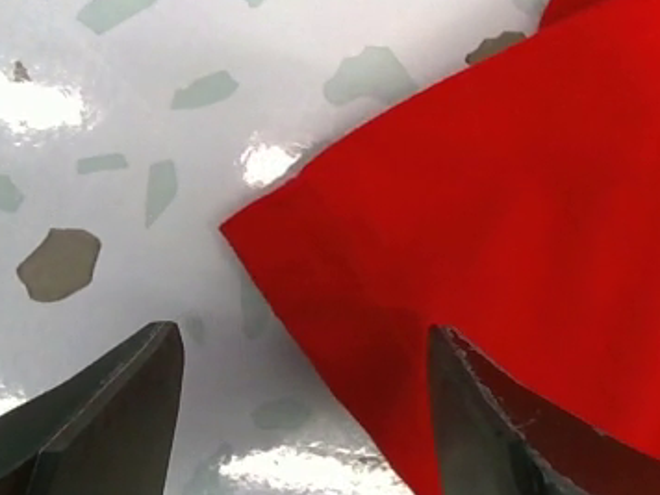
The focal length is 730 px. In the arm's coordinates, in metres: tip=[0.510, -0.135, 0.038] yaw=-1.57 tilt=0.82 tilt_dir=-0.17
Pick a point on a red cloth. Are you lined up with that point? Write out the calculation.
Red cloth: at (657, 206)
Going straight down, the gripper lands at: (289, 325)
Error right in the picture ≈ 0.090 m
Error up in the picture ≈ 0.028 m
Picture right, in the arm's axes = (cos(yaw), sin(yaw)) = (cos(-1.57), sin(-1.57)) = (0.001, -1.000)
Picture up, in the arm's axes = (-sin(yaw), cos(yaw)) = (1.000, 0.001)
Move = error right * picture right + error up * picture up = 0.090 * (0.001, -1.000) + 0.028 * (1.000, 0.001) = (0.028, -0.090) m
Goal = tip + move = (0.510, -0.135) + (0.028, -0.090) = (0.538, -0.225) m
Length of the move = sqrt(0.028^2 + (-0.090)^2) = 0.094 m
Lined up (within 0.02 m)? 0.094 >= 0.02, so no
